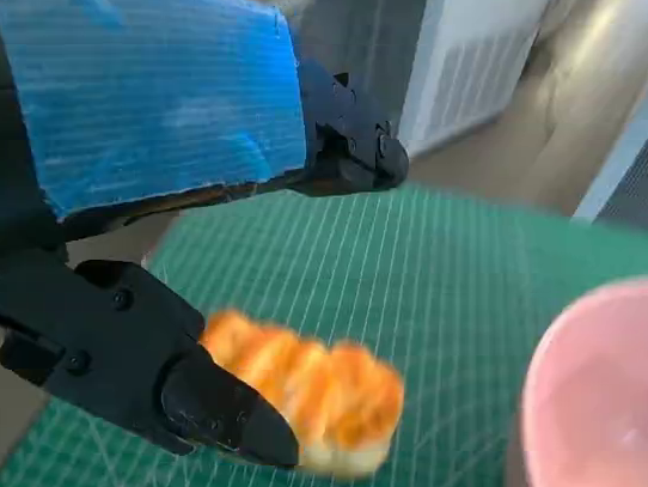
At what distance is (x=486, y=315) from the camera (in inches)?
12.38

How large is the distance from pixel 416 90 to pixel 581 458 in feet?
4.338

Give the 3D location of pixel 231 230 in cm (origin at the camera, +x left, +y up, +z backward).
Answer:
(6.9, 1.0, -34.9)

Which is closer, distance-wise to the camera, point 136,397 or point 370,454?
point 136,397

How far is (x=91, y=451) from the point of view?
0.738ft

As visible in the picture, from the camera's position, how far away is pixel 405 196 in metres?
0.401

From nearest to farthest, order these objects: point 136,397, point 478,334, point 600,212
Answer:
point 136,397 < point 478,334 < point 600,212

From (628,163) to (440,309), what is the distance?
1.215 m

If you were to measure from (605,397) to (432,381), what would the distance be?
8.7 cm

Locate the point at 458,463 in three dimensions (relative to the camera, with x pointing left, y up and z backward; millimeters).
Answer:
(-70, -114, -240)

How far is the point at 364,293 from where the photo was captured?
318mm

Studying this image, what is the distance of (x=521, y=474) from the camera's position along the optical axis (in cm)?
15.0

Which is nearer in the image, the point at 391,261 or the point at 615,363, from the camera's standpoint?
the point at 615,363

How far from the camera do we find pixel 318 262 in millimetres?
334

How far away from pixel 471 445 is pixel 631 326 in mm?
99

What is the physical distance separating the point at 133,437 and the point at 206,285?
10.6cm

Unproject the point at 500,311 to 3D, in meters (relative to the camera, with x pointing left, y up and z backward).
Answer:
(-0.119, -0.046, -0.318)

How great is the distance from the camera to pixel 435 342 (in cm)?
29.4

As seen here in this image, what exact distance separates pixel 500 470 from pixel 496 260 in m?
0.160

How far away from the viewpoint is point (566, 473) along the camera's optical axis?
0.230 m

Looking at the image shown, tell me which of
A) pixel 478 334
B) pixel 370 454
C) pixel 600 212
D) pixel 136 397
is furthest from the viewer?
pixel 600 212

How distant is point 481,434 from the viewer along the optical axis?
0.253 m

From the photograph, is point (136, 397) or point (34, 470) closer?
point (136, 397)
